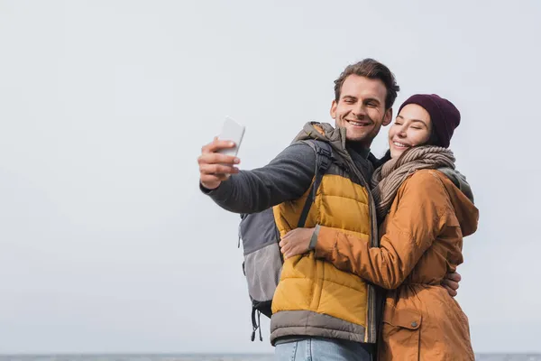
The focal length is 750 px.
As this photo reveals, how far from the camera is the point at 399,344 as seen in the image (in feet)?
13.2

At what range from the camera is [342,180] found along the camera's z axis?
4.10m

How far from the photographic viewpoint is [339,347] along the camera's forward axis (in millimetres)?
3910

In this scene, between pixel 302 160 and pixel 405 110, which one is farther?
pixel 405 110

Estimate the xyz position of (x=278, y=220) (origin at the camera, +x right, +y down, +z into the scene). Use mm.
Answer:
(42, 220, 4109)

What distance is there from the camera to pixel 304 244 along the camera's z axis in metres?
3.93

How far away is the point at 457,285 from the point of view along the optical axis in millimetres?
4438

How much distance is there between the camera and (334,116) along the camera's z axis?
4883 mm

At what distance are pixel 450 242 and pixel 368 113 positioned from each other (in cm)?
96

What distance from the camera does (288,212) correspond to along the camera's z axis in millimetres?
4039

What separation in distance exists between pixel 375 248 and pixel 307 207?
0.43 meters

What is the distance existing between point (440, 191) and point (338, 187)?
60cm

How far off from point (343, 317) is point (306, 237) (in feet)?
1.49

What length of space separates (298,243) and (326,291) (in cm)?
29

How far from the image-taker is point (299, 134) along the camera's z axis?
4.24 metres

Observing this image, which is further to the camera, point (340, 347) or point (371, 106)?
point (371, 106)

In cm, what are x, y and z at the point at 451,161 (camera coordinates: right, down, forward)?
(109, -12, 451)

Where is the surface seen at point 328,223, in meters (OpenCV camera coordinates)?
(0.31, 0.23, 4.03)

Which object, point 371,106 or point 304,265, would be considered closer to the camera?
point 304,265

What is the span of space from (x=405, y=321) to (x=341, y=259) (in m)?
0.50

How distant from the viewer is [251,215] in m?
4.40
